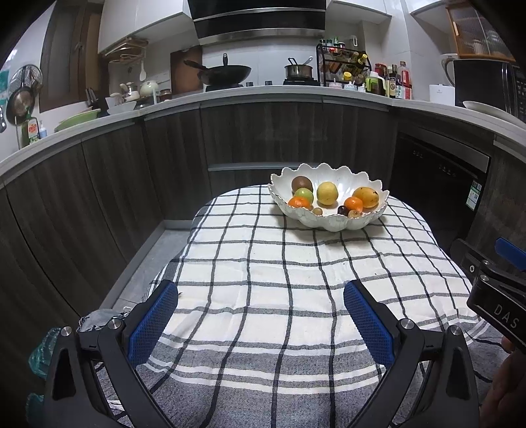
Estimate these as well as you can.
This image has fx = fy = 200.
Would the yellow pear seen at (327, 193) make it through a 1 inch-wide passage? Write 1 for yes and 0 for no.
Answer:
0
